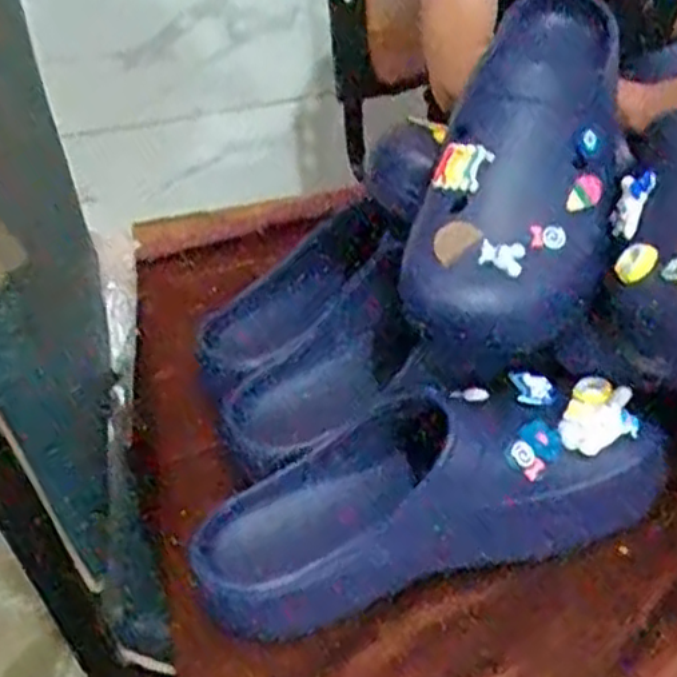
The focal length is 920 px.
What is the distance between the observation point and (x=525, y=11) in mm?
597

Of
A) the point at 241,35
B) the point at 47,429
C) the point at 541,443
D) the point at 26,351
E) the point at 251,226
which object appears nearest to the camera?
the point at 541,443

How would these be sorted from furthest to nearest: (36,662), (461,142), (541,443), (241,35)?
(241,35) → (36,662) → (461,142) → (541,443)

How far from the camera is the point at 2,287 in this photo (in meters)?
0.612

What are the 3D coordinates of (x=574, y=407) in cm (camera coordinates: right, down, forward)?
(13.7, 4.0, 52.8)

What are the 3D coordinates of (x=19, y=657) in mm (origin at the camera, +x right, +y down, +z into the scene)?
(-355, 355, 1039)

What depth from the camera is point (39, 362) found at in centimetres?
70.7

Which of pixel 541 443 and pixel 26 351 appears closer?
pixel 541 443

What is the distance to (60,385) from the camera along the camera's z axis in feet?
2.434

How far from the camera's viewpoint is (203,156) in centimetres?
210.2

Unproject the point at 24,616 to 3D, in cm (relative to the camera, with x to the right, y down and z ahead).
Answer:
(-36.8, 32.6, 109.6)

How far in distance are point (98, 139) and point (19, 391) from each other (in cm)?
126.6

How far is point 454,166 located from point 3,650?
32.96 inches

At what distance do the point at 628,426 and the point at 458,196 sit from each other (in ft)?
0.544

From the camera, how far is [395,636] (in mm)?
895

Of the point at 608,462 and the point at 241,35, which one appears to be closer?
the point at 608,462

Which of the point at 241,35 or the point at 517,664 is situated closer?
the point at 517,664

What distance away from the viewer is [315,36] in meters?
2.076

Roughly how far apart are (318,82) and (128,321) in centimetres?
121.4

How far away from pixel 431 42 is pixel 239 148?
1154 millimetres

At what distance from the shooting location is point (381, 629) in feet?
2.927

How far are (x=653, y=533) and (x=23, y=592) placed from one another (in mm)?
818

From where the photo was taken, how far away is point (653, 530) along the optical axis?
53.9 cm
